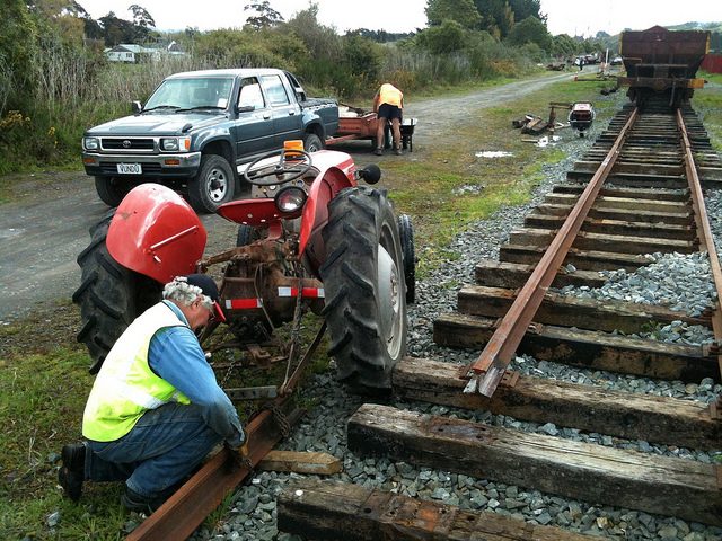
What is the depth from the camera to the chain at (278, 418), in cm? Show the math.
Edges: (267, 402), (289, 436)
True size across the view ≈ 22.4 cm
Apparent size = sqrt((289 - 267)^2 + (436 - 402)^2) = 40 px
Focal length ≈ 680 px
Depth = focal length * true size / apparent size = 680 * 22.4 / 40 = 380.8 cm
